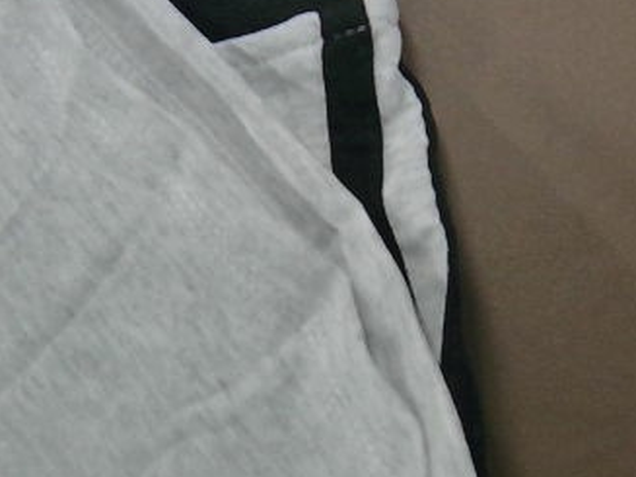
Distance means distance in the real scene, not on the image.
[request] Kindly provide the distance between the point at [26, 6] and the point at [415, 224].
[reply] 0.106 m
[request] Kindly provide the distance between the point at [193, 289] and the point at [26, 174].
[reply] 0.050 m
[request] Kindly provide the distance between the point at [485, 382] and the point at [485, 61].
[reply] 0.068 m
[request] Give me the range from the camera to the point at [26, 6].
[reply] 0.215 m
